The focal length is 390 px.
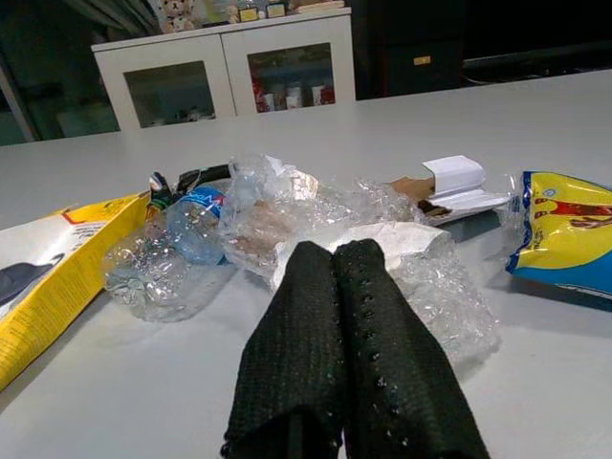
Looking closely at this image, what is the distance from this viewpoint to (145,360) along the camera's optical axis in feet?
0.661

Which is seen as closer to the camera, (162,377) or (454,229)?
(162,377)

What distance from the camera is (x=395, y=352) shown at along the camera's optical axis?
0.201ft

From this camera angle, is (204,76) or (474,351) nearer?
(474,351)

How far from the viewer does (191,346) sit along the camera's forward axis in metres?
0.207

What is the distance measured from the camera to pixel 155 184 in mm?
277

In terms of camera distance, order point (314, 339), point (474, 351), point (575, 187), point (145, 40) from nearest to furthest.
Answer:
point (314, 339) → point (474, 351) → point (575, 187) → point (145, 40)

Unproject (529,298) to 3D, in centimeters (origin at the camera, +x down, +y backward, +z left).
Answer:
(3.9, -20.6, -11.9)

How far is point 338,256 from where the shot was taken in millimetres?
95

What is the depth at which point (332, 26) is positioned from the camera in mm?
1073

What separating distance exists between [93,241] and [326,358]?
0.770 feet

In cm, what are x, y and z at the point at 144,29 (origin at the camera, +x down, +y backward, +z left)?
(-69.2, -135.4, 56.9)

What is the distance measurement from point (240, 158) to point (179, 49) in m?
0.973

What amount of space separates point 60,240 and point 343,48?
3.292ft

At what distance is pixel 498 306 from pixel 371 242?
13.7cm

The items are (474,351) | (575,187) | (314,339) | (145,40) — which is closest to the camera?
(314,339)

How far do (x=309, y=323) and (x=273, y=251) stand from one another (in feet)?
0.501

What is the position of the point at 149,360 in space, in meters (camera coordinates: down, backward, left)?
(0.070, -0.202, 0.082)

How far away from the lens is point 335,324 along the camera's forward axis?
0.224 feet

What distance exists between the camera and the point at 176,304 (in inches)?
9.19

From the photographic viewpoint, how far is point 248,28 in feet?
3.520

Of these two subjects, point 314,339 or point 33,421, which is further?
point 33,421

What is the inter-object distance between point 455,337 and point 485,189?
0.188 meters
